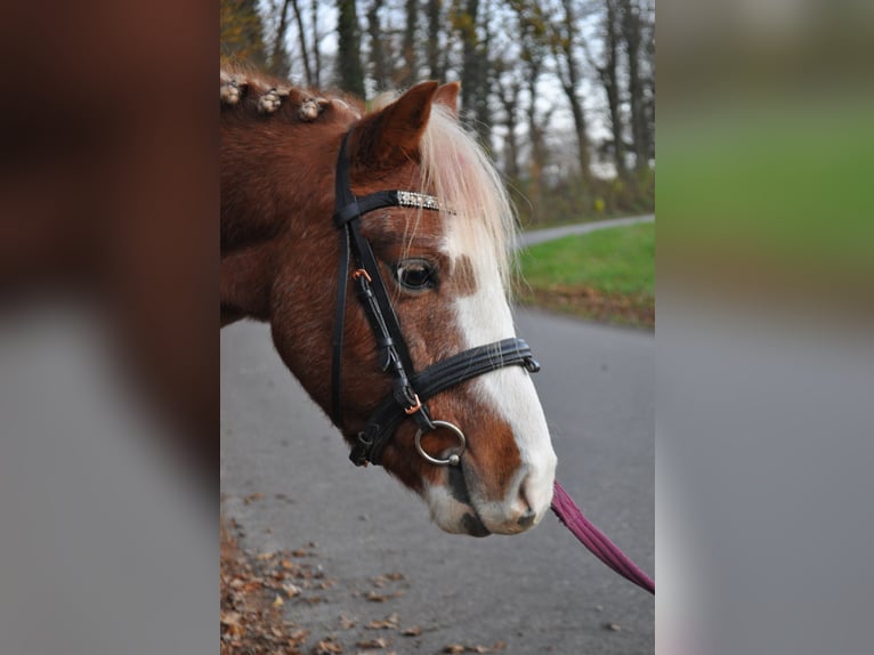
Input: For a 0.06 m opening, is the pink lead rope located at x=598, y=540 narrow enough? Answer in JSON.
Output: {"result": true}
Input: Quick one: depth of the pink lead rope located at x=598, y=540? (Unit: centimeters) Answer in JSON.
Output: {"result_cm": 135.5}
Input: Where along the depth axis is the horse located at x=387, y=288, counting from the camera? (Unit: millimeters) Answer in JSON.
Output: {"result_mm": 1285}
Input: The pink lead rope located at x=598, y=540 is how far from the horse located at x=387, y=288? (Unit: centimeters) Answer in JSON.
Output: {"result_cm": 39.9}
